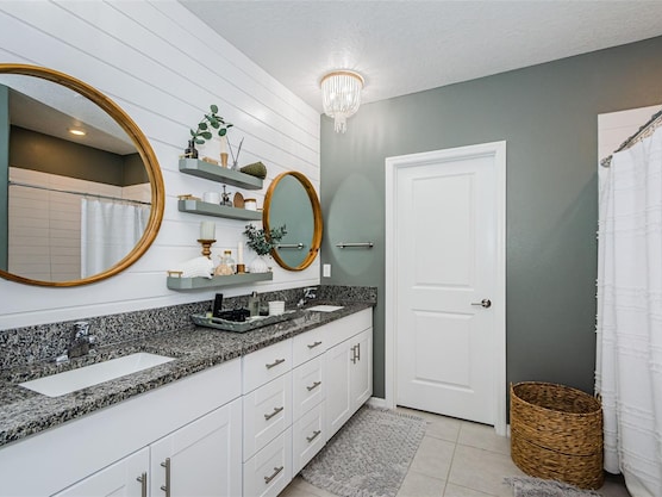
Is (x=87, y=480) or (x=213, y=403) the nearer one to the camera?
(x=87, y=480)

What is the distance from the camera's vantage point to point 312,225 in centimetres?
316

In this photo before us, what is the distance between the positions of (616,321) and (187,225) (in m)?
2.45

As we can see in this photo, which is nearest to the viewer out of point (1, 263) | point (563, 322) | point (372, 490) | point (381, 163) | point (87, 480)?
point (87, 480)

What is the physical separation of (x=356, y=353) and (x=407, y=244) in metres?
1.01

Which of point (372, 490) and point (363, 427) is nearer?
point (372, 490)

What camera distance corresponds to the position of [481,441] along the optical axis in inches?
96.4

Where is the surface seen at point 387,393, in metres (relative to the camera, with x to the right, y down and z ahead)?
(0.48, 1.24, 2.94)

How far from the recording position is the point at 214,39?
84.4 inches

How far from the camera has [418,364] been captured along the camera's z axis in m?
2.91

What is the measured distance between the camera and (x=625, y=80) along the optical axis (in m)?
2.28

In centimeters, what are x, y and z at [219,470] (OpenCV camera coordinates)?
(-45, 90, 139)

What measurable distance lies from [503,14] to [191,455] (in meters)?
2.71

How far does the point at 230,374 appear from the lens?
147 centimetres

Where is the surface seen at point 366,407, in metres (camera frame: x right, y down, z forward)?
(0.30, 1.36, 2.96)

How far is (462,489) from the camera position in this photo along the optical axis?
195 cm

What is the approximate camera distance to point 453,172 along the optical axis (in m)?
2.82

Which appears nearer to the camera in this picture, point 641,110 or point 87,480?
point 87,480

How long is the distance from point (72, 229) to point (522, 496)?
2.58m

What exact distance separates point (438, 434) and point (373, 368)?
711mm

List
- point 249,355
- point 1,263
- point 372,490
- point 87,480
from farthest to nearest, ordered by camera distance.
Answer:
point 372,490, point 249,355, point 1,263, point 87,480

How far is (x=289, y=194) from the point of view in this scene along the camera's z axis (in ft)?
9.43

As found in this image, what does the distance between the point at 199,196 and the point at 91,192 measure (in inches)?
23.0
